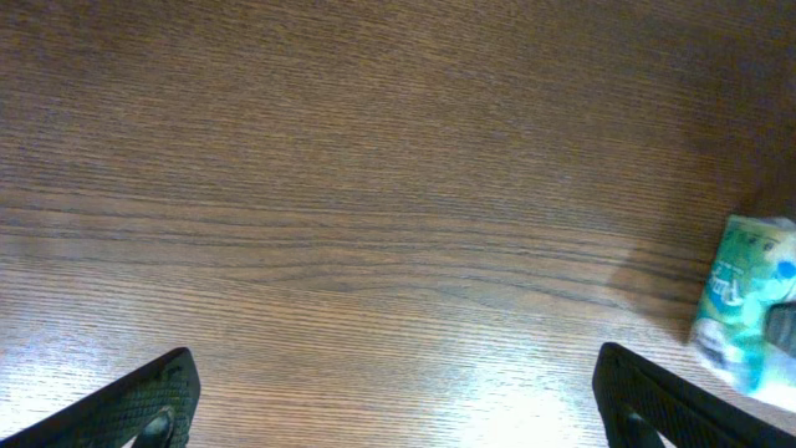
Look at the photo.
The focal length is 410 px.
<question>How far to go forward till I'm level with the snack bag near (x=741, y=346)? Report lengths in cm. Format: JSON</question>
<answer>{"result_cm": 7.8}</answer>
